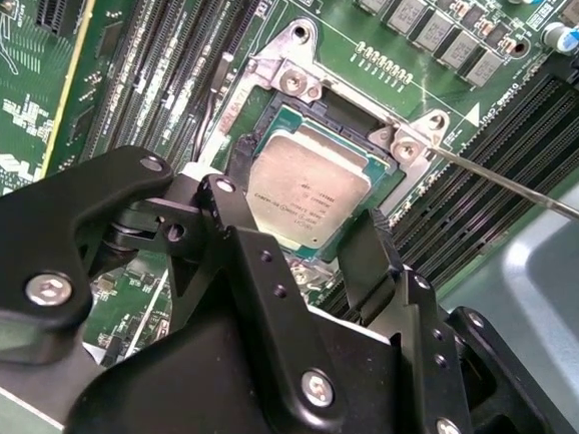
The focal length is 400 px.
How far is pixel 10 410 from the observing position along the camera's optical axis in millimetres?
55

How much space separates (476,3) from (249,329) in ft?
0.377

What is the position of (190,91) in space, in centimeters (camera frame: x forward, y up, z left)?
(13.3, 4.2, 3.4)

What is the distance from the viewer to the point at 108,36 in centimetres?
10.9

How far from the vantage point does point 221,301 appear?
0.092 meters

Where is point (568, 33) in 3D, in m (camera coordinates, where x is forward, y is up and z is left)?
(0.118, 0.054, -0.082)

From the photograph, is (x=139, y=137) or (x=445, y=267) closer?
(x=139, y=137)

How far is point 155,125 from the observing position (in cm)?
13.9

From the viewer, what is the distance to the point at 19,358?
0.188 feet

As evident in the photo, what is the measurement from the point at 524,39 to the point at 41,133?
0.168 m

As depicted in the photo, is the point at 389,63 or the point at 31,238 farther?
the point at 389,63

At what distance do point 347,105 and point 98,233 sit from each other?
90mm

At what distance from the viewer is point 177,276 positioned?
108mm

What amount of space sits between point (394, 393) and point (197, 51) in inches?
4.41

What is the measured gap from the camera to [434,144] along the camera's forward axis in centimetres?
14.1

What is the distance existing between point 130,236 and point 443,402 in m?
0.079

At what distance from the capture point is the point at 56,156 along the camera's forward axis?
11.7 cm

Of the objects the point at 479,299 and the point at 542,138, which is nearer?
the point at 542,138

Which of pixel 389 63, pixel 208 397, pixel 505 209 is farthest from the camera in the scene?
pixel 505 209

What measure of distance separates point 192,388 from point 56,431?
0.063 feet

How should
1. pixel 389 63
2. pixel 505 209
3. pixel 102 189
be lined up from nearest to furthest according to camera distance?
pixel 102 189, pixel 389 63, pixel 505 209

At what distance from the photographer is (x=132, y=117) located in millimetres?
137

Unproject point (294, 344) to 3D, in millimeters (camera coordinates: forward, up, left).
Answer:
(69, -22, -1)
